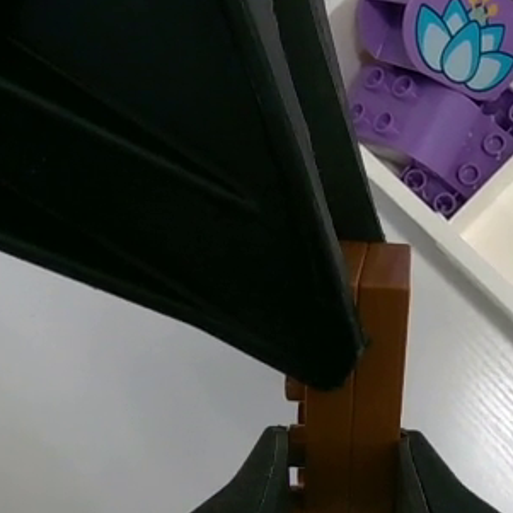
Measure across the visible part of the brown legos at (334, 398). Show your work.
Real size: about 2.1 cm
Edge pixels: (296, 396), (401, 404)
Apparent size = sqrt((401 - 296)^2 + (404 - 396)^2) = 105 px
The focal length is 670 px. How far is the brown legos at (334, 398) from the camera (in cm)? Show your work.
Depth = focal length * real size / apparent size = 670 * 2.1 / 105 = 13.4 cm
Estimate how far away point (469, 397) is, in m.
0.297
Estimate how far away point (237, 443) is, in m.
0.310
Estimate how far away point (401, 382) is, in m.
0.129
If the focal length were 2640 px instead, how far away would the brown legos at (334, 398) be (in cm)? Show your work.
Depth = focal length * real size / apparent size = 2640 * 2.1 / 105 = 52.8 cm
